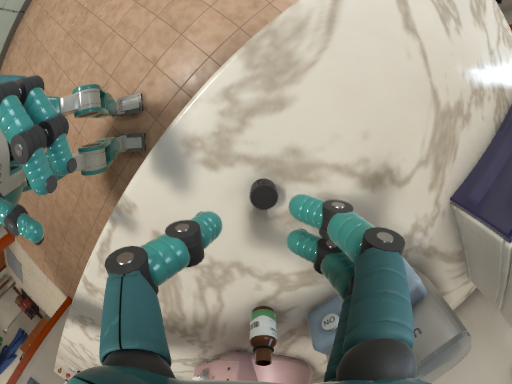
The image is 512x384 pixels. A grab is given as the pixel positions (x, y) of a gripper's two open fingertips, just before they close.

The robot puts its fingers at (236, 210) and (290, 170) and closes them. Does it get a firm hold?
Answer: Yes

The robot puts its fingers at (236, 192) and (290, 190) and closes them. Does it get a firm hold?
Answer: Yes

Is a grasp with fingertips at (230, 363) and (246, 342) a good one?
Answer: No

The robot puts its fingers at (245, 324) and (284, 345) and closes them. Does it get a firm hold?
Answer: Yes

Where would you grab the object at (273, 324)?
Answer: [[239, 336], [287, 336]]

